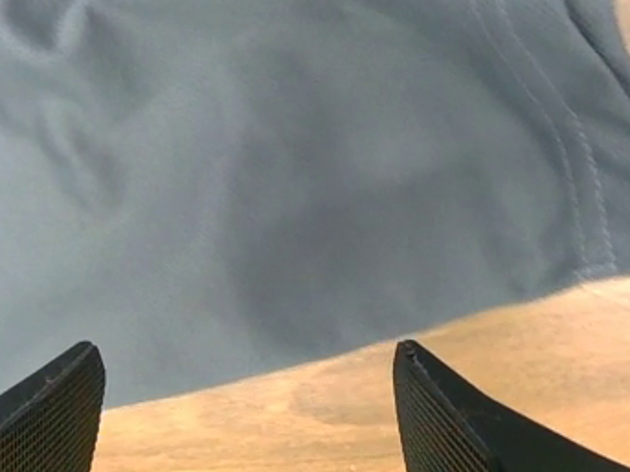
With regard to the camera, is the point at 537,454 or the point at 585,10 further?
the point at 585,10

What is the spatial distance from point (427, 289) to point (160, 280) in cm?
8.2

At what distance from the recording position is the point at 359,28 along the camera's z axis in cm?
19.1

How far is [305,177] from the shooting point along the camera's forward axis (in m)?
0.21

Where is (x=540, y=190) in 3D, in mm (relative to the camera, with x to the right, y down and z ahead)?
(59, -12, 195)

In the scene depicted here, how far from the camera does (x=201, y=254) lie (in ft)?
0.72

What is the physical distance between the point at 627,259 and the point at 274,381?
11.0cm

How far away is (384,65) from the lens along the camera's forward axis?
19.2cm

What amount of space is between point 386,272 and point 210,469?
97 millimetres

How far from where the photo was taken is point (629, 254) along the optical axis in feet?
0.64

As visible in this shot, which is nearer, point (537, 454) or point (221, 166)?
point (537, 454)

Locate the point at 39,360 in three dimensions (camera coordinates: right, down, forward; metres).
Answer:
(-0.096, 0.044, 0.244)

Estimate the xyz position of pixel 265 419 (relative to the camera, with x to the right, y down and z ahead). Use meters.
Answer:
(-0.017, 0.061, 0.236)

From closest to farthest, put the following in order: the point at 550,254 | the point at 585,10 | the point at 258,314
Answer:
the point at 585,10 < the point at 550,254 < the point at 258,314

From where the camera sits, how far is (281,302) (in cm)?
22.0

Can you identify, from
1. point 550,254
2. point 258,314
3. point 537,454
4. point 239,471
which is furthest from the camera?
point 239,471

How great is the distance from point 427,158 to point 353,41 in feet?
0.12

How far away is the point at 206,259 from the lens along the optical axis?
0.22 m

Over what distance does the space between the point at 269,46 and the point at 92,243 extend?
84 millimetres

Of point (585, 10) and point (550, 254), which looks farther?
point (550, 254)

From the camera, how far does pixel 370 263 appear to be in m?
0.21

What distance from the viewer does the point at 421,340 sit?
0.712 ft

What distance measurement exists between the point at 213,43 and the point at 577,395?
14.5 centimetres
